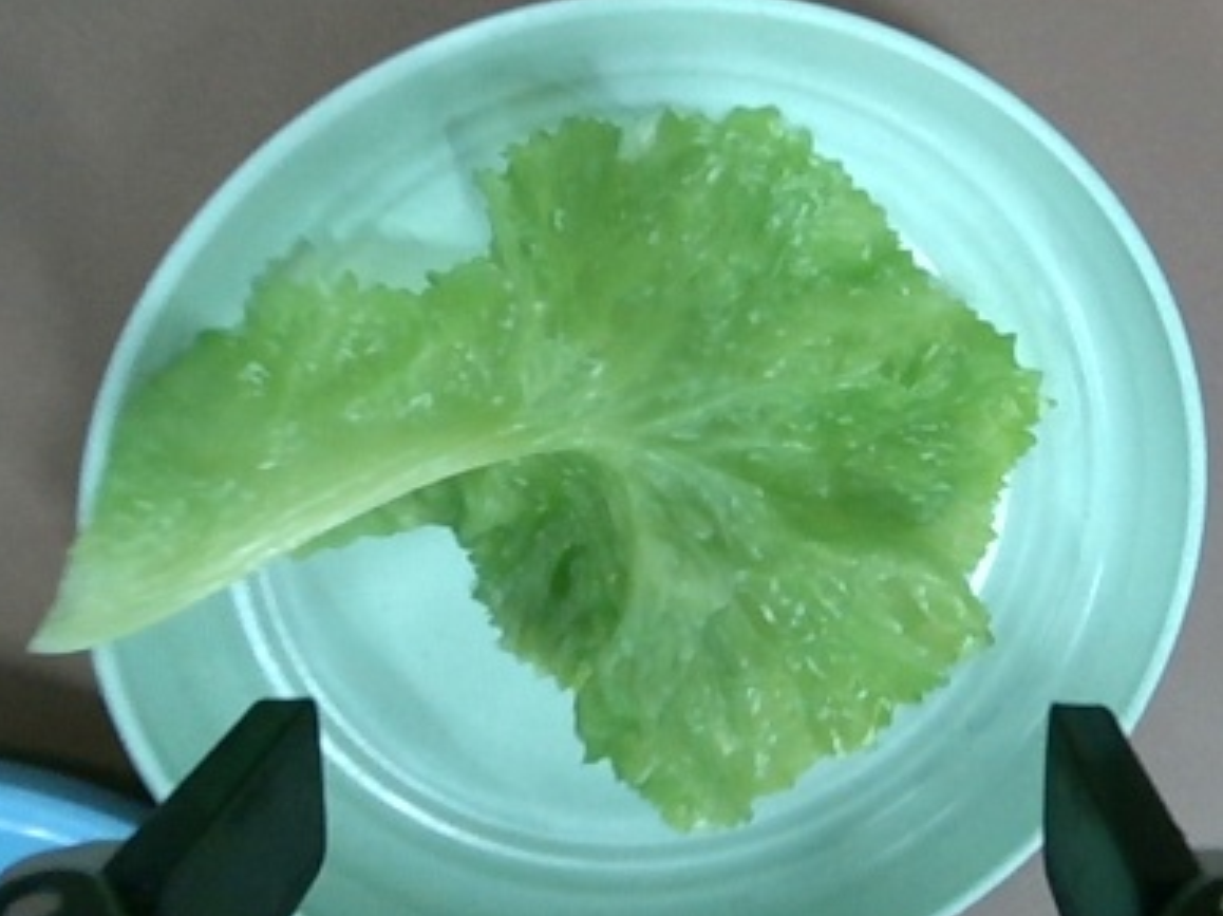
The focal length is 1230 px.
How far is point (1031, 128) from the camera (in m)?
0.205
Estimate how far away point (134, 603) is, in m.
0.192
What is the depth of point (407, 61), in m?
0.185
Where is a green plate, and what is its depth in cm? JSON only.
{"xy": [502, 879], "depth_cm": 24.1}
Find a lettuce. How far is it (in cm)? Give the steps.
Pixel: (711, 435)
Edges: (223, 329), (986, 541)
Size in the image = sqrt((986 - 223)^2 + (541 - 329)^2) = 792 px
Physical size ≈ 14.5 cm
Depth = focal length * physical size / size in the image = 1230 * 14.5 / 792 = 22.5 cm
